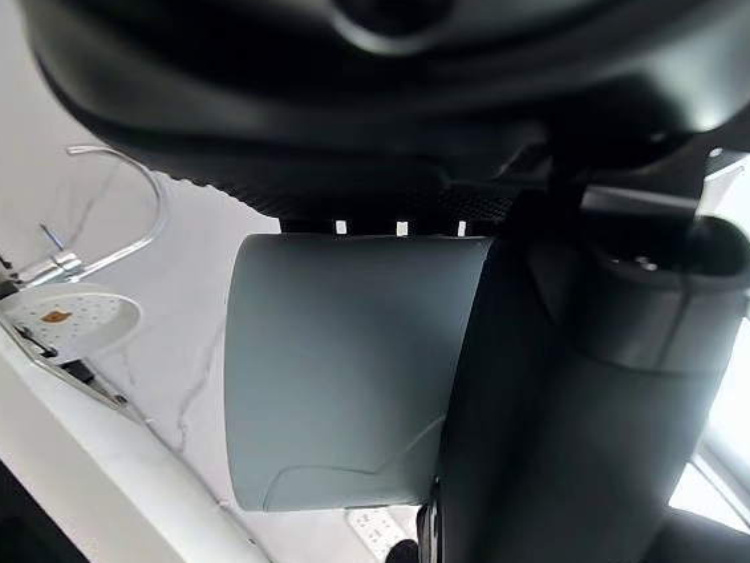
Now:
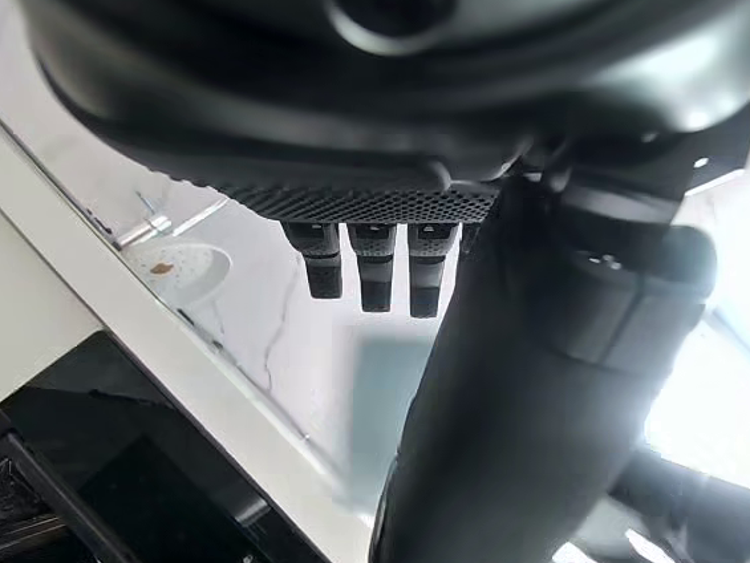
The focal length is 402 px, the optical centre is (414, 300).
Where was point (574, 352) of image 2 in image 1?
on the gripper
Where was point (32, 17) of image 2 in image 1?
on the gripper
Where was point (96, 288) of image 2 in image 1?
out of view
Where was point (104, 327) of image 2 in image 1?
out of view
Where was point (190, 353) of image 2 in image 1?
[58, 436]
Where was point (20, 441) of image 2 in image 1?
out of view
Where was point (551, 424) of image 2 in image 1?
on the gripper
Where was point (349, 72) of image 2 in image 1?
on the gripper
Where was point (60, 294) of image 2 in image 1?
out of view
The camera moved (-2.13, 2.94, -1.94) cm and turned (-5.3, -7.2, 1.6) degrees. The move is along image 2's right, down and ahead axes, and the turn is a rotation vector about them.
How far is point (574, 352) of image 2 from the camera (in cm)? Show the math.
Same point in image 1: it moves with the camera, so can't triangulate
Depth by eye ≈ 6.1 cm
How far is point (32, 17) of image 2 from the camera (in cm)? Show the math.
Same point in image 1: it moves with the camera, so can't triangulate
Depth by eye ≈ 4.7 cm
